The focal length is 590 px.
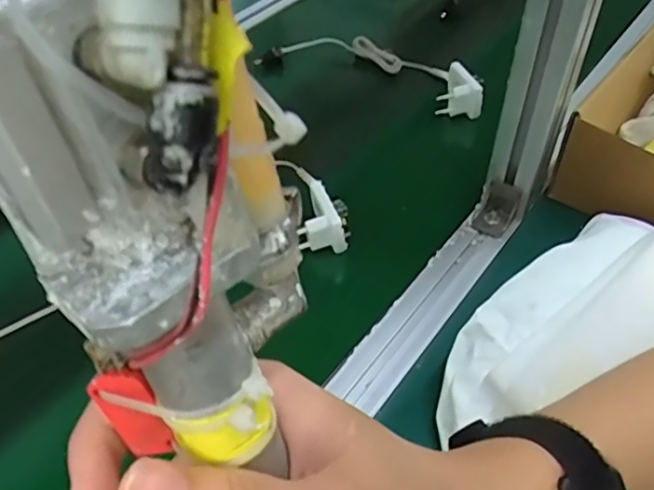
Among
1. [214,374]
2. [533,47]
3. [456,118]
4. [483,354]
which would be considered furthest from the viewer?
[456,118]

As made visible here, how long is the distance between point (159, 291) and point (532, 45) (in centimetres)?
38.7

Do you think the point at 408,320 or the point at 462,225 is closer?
the point at 408,320

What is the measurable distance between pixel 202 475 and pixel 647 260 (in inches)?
13.75

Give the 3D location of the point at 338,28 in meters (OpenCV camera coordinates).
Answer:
(0.020, -0.381, 1.033)

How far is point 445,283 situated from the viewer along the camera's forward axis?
1.605 feet

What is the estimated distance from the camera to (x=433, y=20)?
850mm

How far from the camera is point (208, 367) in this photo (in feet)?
0.446

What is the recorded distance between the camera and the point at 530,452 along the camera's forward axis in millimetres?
220

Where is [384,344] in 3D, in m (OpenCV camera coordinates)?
(0.043, 0.075, 0.444)

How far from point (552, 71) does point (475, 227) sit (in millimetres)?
147

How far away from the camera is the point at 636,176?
1.494ft

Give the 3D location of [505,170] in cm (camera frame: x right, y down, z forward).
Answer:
(15.1, -6.4, 49.8)

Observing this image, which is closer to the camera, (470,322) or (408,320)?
(470,322)

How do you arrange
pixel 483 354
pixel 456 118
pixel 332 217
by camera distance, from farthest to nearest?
1. pixel 456 118
2. pixel 332 217
3. pixel 483 354

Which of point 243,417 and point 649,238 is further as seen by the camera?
point 649,238

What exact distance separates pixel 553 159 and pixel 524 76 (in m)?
0.100

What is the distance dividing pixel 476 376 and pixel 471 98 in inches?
14.00

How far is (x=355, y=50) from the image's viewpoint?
29.50 inches

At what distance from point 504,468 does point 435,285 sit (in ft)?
0.896

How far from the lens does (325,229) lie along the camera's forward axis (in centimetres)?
48.9

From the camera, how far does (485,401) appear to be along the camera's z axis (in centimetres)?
36.1

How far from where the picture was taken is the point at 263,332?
5.91 inches
